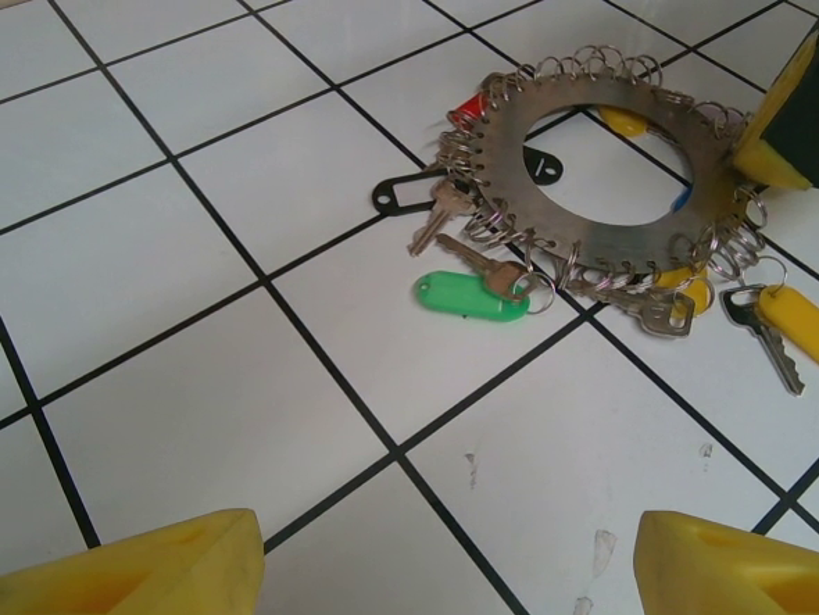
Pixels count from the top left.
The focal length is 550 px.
- The gripper must shift which way to line up with the red tag at (468, 107), left or right?
- right
- Distance of the red tag at (468, 107) from the lens? I need it in inches. Spell it out.
- twelve inches
